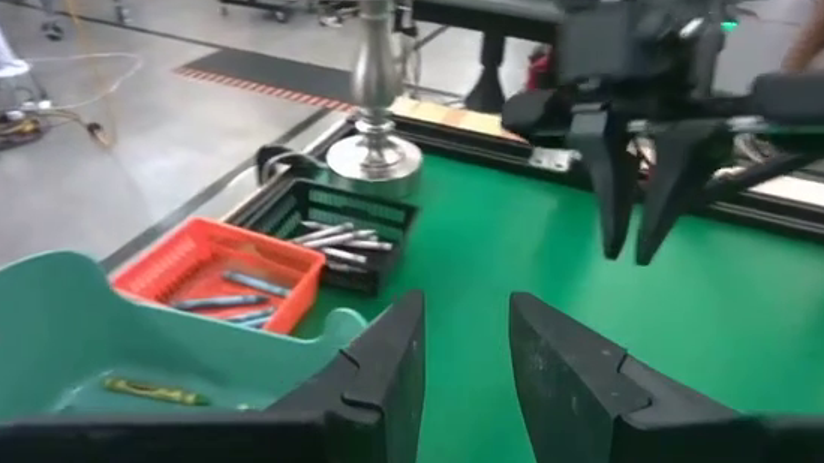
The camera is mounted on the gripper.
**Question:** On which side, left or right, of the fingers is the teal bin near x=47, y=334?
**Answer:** left

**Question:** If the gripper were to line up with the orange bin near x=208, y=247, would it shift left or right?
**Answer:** left

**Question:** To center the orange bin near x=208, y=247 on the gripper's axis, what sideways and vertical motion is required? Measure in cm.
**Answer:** left by 23.3 centimeters; down by 13.3 centimeters

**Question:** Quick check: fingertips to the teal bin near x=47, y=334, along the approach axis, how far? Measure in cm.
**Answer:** 21.1 centimeters

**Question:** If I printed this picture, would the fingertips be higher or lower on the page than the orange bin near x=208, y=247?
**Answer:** lower

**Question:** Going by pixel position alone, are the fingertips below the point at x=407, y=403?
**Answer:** no

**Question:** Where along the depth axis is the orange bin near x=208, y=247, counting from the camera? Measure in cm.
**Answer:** 49.4 centimeters

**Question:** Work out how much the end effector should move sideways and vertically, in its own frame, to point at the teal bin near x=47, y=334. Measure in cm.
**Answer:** left by 29.2 centimeters; down by 14.1 centimeters

